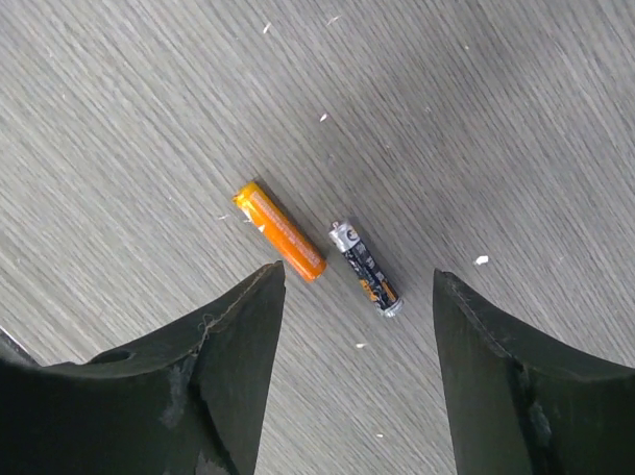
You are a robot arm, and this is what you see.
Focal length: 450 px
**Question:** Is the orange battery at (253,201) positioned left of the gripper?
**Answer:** yes

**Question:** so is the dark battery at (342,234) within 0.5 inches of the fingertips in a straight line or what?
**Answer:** no

